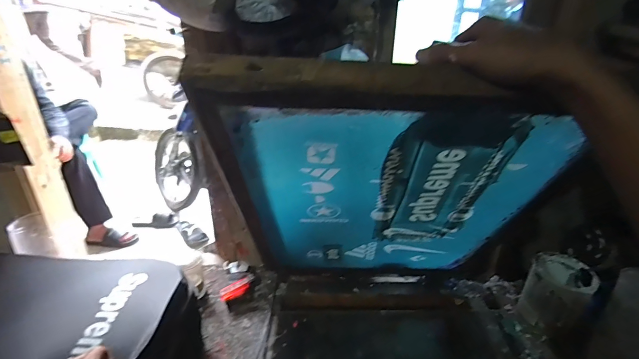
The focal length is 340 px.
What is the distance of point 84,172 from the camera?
1.707 m

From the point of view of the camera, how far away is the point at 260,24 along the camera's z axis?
510 mm

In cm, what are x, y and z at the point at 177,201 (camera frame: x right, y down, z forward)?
(-82.5, 12.6, 207.0)

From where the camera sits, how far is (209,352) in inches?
25.19

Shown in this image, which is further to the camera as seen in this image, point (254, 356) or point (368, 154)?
point (254, 356)

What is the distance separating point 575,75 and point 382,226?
0.344 m

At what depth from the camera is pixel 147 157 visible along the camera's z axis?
8.540 ft

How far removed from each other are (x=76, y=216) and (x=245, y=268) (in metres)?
1.347

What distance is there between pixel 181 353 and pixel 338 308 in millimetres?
337

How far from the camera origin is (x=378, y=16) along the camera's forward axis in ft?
2.158

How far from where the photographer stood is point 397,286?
30.02 inches

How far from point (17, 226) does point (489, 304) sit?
1.006 metres

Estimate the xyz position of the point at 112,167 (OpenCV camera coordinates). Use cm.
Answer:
(-142.6, -8.5, 248.1)

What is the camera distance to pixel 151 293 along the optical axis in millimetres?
558

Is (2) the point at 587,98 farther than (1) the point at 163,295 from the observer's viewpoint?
No

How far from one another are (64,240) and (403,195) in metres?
1.755

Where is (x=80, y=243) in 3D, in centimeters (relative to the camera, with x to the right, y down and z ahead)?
(-110.6, 29.5, 169.0)

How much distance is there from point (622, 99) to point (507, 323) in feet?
1.895

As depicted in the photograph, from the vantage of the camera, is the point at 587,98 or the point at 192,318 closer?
the point at 587,98

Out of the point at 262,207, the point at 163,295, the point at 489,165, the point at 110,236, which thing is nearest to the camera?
the point at 489,165

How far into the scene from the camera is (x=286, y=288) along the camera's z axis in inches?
30.95

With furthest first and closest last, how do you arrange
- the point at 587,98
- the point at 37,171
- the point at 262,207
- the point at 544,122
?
the point at 37,171 → the point at 262,207 → the point at 544,122 → the point at 587,98

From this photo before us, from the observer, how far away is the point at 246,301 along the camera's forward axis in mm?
732
